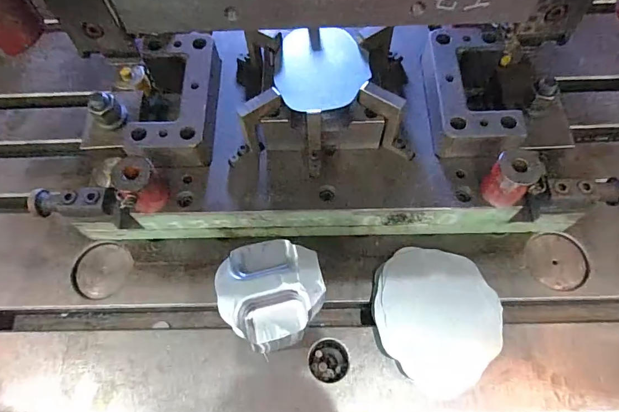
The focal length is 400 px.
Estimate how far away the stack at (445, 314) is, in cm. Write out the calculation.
Endpoints: (437, 249), (437, 399)
True span ~ 19.7 cm
Span in the image = 399 - 249 = 150 px
Depth = focal length * true span / span in the image = 400 * 19.7 / 150 = 52.5 cm
